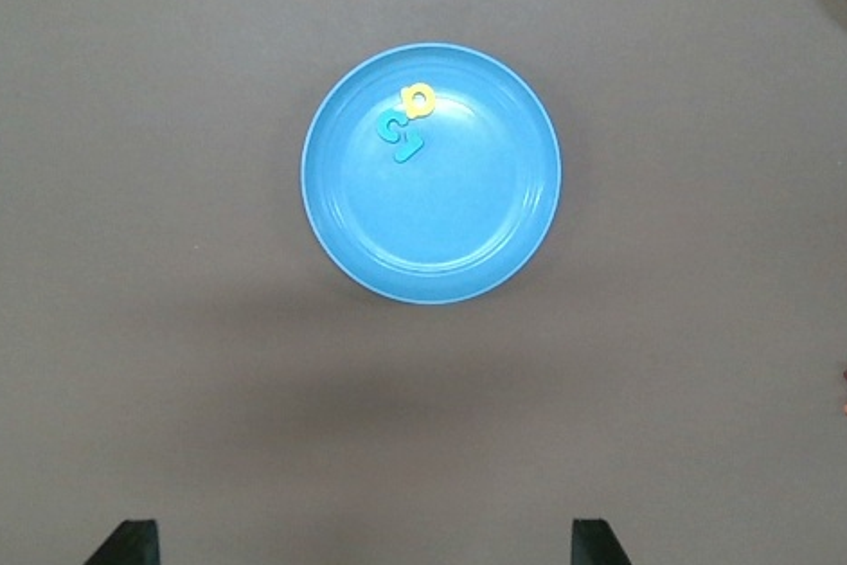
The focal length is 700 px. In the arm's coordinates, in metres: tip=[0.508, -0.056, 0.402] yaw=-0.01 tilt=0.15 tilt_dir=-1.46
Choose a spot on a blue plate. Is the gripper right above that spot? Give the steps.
Blue plate: at (432, 207)
Going straight down, the gripper lands at: (389, 229)
Offset right in the picture ≈ 0.035 m
Offset up in the picture ≈ 0.016 m
Picture right, in the arm's axes = (cos(yaw), sin(yaw)) = (cos(-0.01), sin(-0.01)) = (1.000, -0.010)
Picture up, in the arm's axes = (-sin(yaw), cos(yaw)) = (0.010, 1.000)
Move = offset right · picture right + offset up · picture up = 0.035 · (1.000, -0.010) + 0.016 · (0.010, 1.000) = (0.035, 0.016) m
Target = tip + move = (0.508, -0.056) + (0.035, 0.016) = (0.543, -0.040) m
Distance to move = √(0.035² + 0.016²) = 0.038 m
Lined up (within 0.02 m)? 0.038 ≥ 0.02, so no
